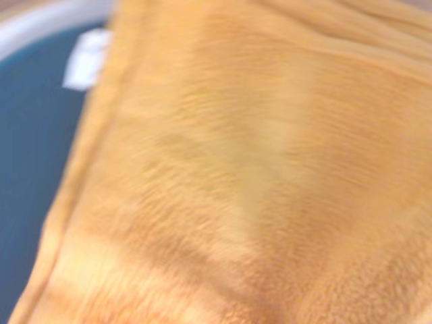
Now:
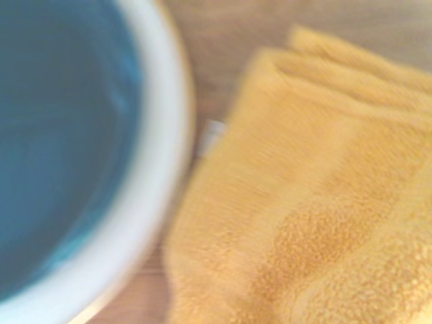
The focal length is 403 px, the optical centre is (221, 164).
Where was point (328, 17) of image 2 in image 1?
out of view
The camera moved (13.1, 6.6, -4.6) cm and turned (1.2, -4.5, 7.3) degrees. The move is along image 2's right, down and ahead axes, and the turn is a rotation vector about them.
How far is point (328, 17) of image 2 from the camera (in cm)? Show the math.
Match in image 1: out of view, so can't triangulate
Estimated depth: about 24.4 cm
